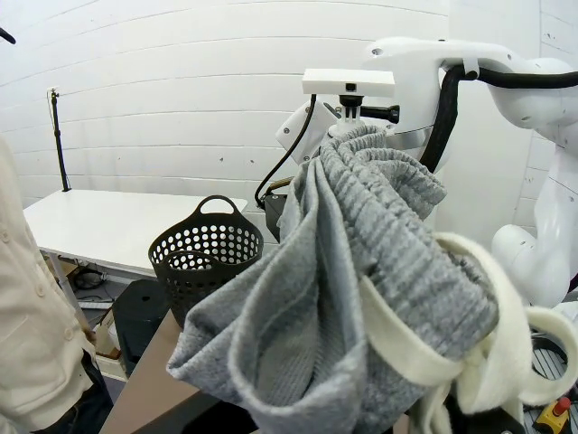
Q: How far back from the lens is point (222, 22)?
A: 144 cm
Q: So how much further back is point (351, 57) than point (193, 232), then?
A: 71 cm
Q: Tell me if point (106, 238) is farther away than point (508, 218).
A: No
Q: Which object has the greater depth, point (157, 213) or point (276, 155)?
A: Point (276, 155)
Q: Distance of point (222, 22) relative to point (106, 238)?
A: 119 cm
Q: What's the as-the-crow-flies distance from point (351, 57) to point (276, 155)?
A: 63 cm
